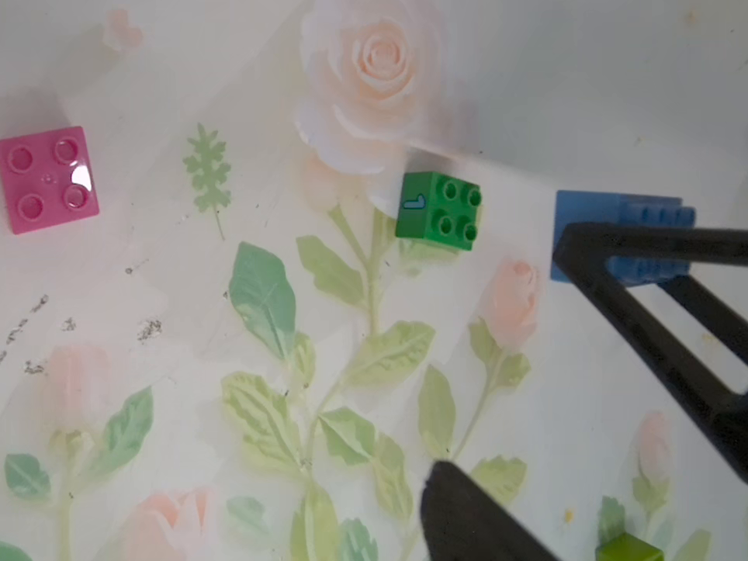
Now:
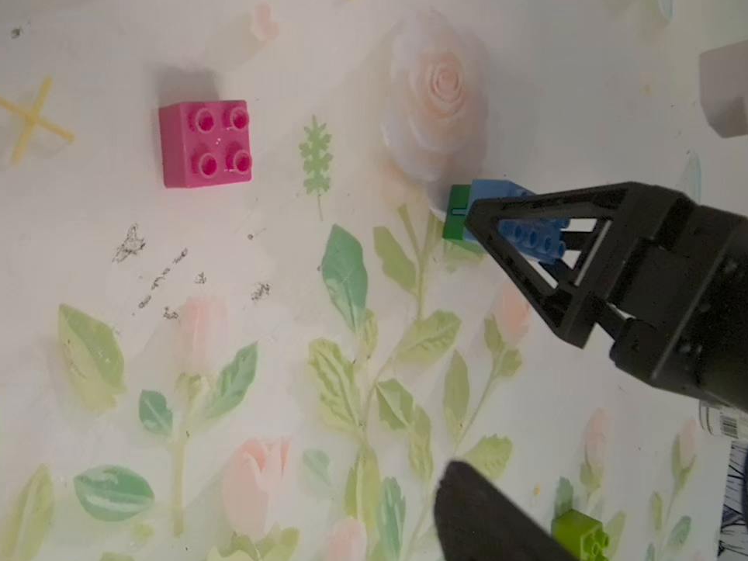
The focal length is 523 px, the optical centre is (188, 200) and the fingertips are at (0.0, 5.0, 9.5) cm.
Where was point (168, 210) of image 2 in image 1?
[18, 256]
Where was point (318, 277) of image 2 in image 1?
[226, 304]
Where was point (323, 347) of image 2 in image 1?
[241, 381]
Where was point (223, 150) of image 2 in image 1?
[53, 187]
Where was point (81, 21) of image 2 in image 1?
out of view
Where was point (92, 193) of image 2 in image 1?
out of view
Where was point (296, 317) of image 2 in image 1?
[200, 353]
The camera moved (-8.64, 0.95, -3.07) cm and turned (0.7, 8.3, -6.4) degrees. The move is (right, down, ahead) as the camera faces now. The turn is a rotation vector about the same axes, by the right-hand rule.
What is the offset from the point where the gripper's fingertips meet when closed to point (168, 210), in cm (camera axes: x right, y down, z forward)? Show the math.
In image 1: (18, 256)
Lens distortion: small
Corrected for the turn = (18, 256) rotated by (-0.7, -8.3, 6.4) degrees = (-77, 241)
Shift in x = -77 − 168 = -245 px
Pixels from centre = -77 − 188 = -265 px
Depth = (focal length × move right − pixels from centre × move ahead) ÷ shift = (523 × (-8.64) − (-265) × (-3.07)) ÷ (-245) = (-4518.72 − 813.55) ÷ (-245) = -5332.27 ÷ (-245) = 21.8 cm
Right of the camera = (x − centre x) × depth ÷ focal length = (168 − 188) × 21.8 ÷ 523 = -0.8 cm
Down from the camera = (y − centre y) × depth ÷ focal length = (210 − 200) × 21.8 ÷ 523 = 0.4 cm
Offset = (right, down, depth) − fingertips = (-0.8, 0.4, 21.8) − (0.0, 5.0, 9.5) = (-0.8, -4.6, 12.3) cm
If I closed now, would that point be between the fingertips? no
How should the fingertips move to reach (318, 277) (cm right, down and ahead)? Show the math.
In image 1: (226, 304)
Lens distortion: small
Corrected for the turn = (226, 304) rotated by (-0.7, -8.3, 6.4) degrees = (138, 310)
Shift in x = 138 − 318 = -180 px
Pixels from centre = 138 − 188 = -50 px
Depth = (focal length × move right − pixels from centre × move ahead) ÷ shift = (523 × (-8.64) − (-50) × (-3.07)) ÷ (-180) = (-4518.72 − 153.5) ÷ (-180) = -4672.22 ÷ (-180) = 26.0 cm
Right of the camera ≈ 6.4 cm
Down from the camera ≈ 3.6 cm
Offset = (right, down, depth) − fingertips = (6.4, 3.6, 26.0) − (0.0, 5.0, 9.5) = (6.4, -1.4, 16.5) cm
If I closed now, would that point be between the fingertips? no
